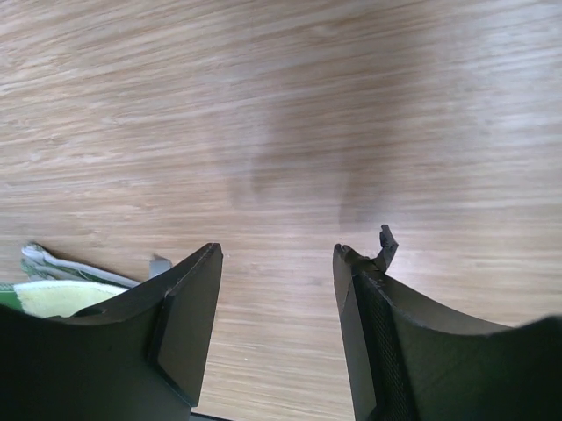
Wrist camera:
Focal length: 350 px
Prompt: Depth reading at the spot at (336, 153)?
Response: Around 136 millimeters.

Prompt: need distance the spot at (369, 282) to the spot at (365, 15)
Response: Approximately 81 millimeters.

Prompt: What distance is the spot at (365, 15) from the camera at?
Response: Close to 104 millimeters.

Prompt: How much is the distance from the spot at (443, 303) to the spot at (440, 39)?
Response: About 127 millimeters, straight-line.

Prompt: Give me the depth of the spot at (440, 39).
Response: Depth: 103 millimeters.

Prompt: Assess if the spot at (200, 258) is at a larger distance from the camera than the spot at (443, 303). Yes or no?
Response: No

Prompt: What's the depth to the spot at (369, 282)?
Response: Depth: 100 millimeters.

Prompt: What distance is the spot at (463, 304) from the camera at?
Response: Looks like 171 millimeters.

